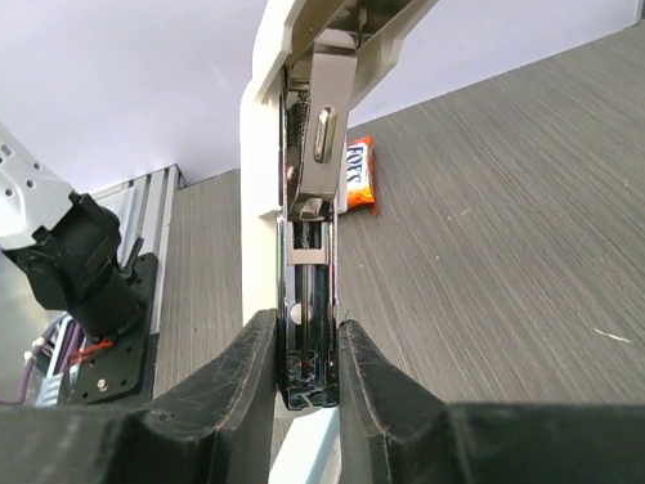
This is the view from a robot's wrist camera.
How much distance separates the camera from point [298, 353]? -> 0.132 m
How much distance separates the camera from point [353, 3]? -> 0.106 m
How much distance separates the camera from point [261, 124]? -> 0.140 m
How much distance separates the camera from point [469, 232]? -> 0.483 m
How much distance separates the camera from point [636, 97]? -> 0.561 m
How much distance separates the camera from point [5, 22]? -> 0.625 m
